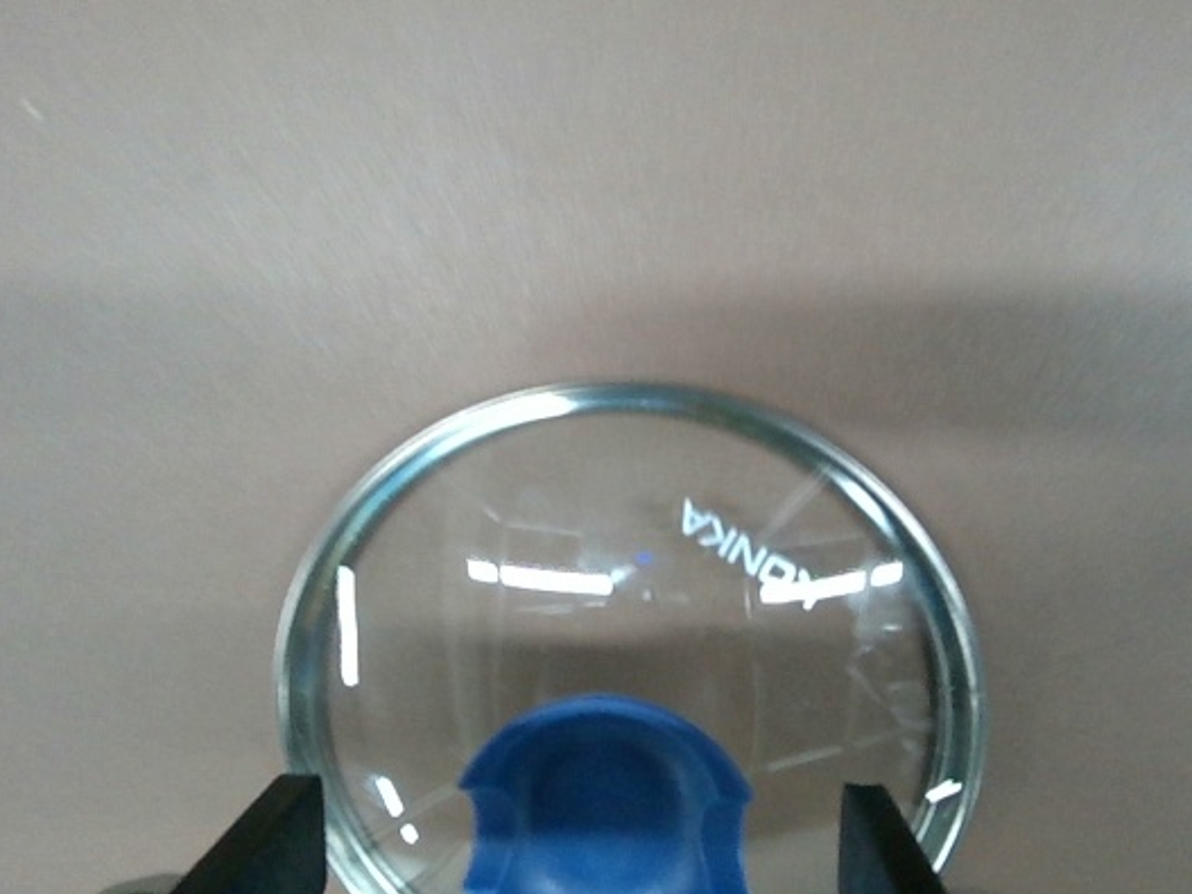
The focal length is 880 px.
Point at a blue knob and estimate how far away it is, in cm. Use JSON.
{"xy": [598, 843], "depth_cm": 17.2}
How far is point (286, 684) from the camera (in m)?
0.225
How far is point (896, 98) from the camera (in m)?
0.188
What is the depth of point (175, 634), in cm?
22.5
